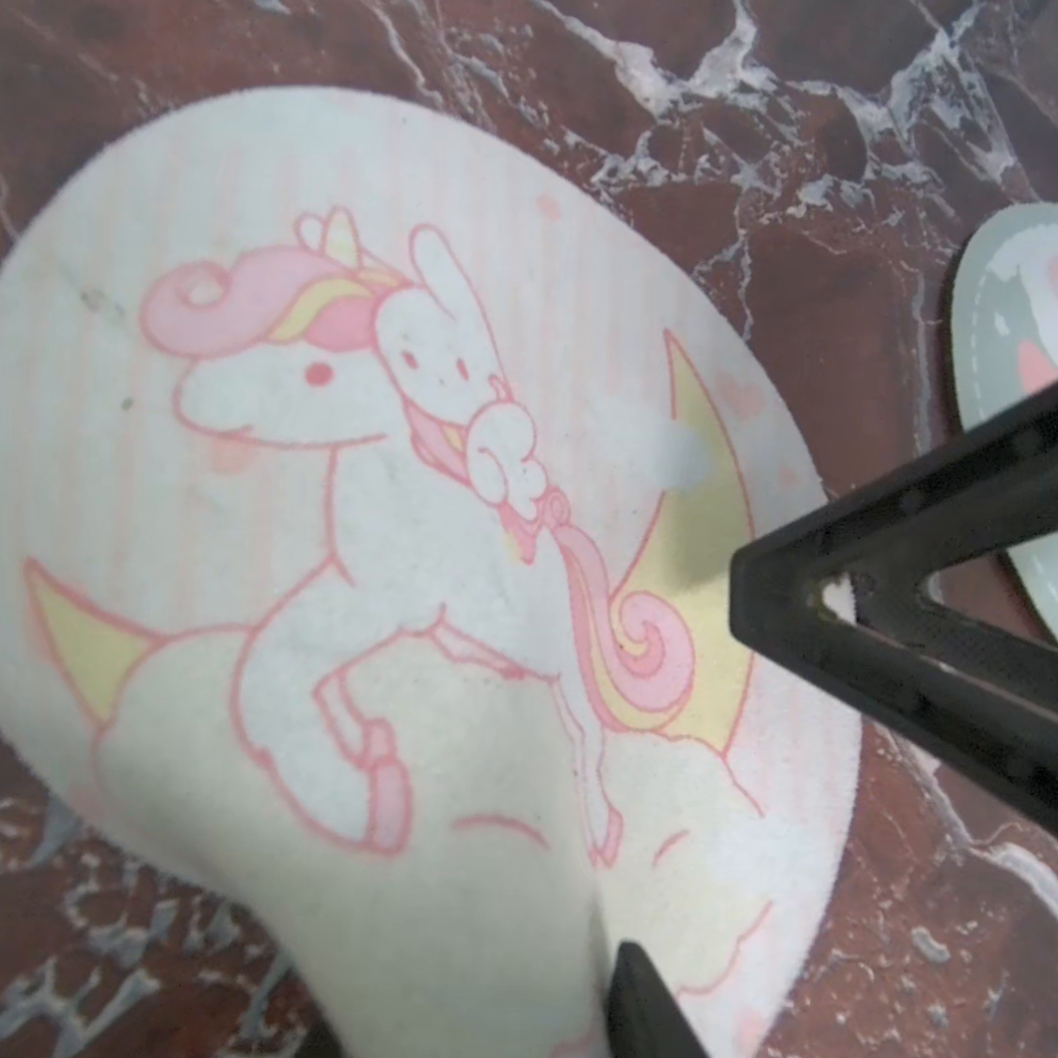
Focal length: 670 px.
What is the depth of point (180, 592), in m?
0.083
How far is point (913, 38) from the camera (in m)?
0.225
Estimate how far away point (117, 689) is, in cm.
8.0
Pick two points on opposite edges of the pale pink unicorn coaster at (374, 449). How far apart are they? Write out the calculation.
Physical span ~ 17.8 cm
Opposite edges: (65, 188), (780, 999)
Span in the image = sqrt((780 - 65)**2 + (999 - 188)**2) = 1081 px
